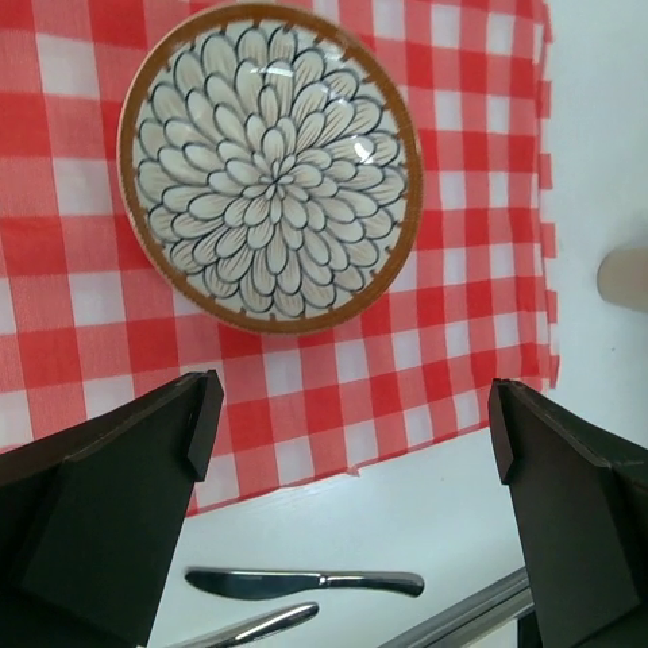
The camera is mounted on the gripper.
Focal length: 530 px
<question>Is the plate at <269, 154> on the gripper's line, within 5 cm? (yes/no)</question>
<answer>No.</answer>
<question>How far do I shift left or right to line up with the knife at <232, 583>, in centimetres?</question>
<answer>Measured left/right from the fingertips, the knife at <232, 583> sits 9.7 cm to the left.</answer>
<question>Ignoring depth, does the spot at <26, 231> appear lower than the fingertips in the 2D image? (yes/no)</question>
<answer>No.</answer>
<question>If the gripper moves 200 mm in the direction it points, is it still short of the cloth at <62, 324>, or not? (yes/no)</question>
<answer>No.</answer>
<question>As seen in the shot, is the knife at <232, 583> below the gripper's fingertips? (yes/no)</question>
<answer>Yes.</answer>
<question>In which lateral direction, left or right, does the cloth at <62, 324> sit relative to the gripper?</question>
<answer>To line up with the cloth at <62, 324>, the gripper must shift left.</answer>
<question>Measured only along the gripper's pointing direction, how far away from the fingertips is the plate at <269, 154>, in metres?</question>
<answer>The approach-axis offset between the TCP and the plate at <269, 154> is 0.233 m.</answer>
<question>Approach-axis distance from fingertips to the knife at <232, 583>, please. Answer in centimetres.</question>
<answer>Along where the gripper points, the separation between its tips and the knife at <232, 583> is 1.8 cm.</answer>
